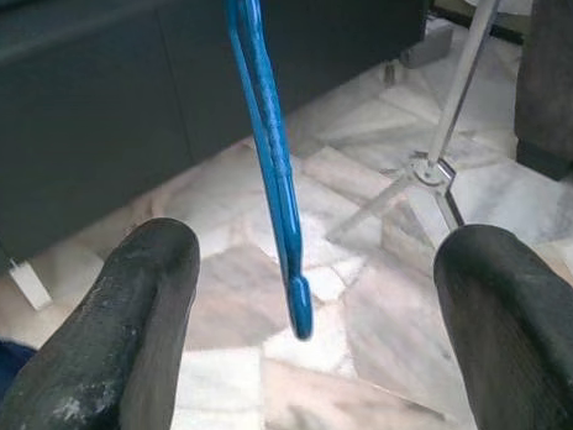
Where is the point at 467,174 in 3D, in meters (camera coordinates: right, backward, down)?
(0.435, -1.213, -0.096)

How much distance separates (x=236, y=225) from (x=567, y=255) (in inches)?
27.47

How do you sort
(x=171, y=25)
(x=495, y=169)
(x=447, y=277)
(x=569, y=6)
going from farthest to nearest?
(x=495, y=169)
(x=569, y=6)
(x=171, y=25)
(x=447, y=277)

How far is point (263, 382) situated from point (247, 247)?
0.314 m

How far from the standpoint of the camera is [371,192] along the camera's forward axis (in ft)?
3.893

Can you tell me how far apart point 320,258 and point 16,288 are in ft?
2.047

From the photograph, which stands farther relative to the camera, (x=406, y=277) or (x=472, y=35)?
(x=406, y=277)

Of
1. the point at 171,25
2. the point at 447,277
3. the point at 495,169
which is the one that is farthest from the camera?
the point at 495,169

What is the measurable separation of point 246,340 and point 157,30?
0.552m

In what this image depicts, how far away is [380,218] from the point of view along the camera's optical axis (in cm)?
112.3

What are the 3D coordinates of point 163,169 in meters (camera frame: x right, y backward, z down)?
(-0.222, -0.902, -0.081)

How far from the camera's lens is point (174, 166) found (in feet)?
2.999

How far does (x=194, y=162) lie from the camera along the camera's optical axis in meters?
0.940

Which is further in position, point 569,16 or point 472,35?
point 569,16

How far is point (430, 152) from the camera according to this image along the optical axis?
79.4 centimetres

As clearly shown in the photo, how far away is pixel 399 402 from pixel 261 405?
0.230 metres

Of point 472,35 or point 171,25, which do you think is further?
point 171,25

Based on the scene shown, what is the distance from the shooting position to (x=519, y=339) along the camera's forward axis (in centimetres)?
7.0

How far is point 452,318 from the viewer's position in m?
0.097

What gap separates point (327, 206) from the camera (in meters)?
1.158

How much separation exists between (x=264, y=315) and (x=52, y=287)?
0.445 metres

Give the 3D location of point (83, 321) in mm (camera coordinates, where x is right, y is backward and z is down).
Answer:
(-26, -64, 14)

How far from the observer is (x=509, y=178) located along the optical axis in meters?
1.195
